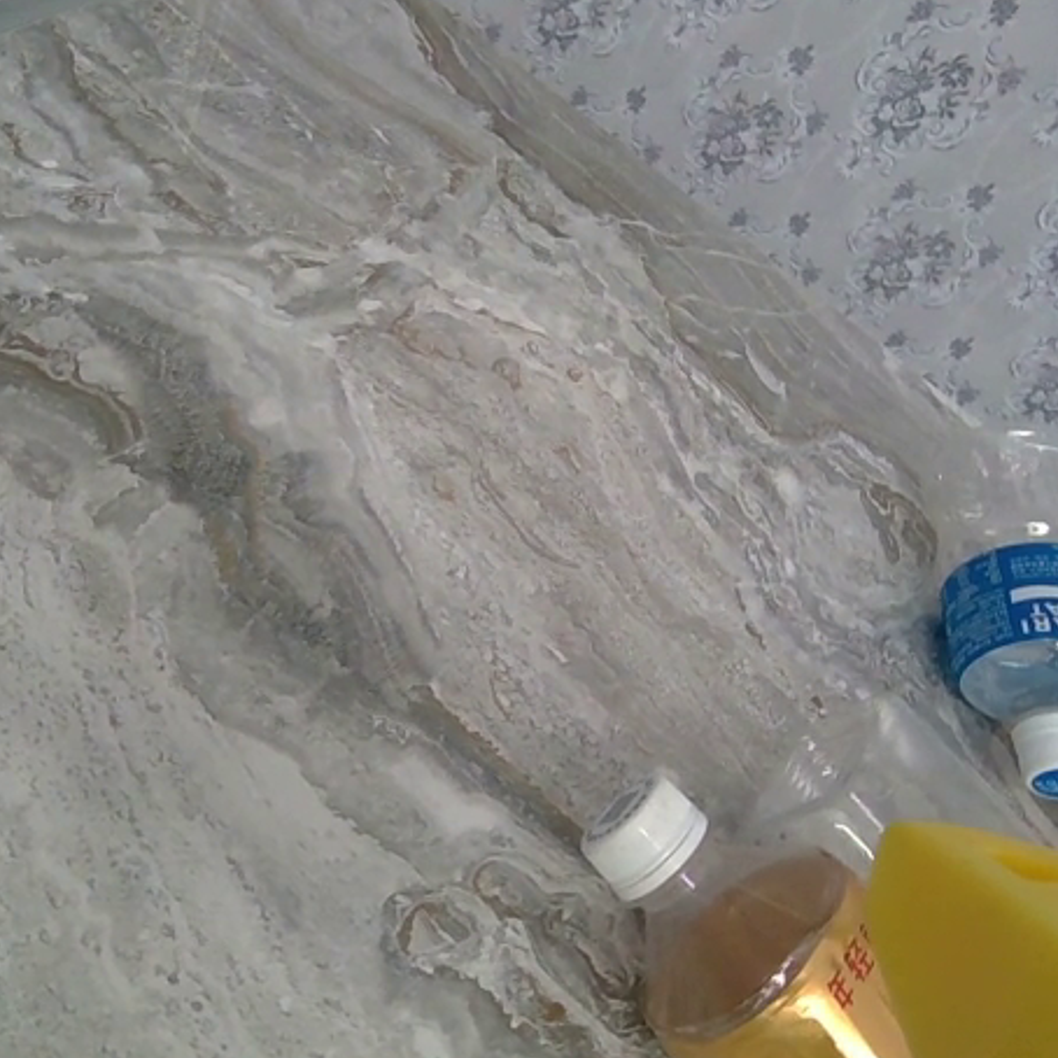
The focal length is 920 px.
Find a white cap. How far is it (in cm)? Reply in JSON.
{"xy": [649, 833], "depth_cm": 22.5}
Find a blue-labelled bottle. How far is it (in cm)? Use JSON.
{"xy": [1035, 611], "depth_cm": 33.9}
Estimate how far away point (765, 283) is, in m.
0.492
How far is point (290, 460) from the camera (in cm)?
29.9
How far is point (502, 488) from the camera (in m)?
0.332
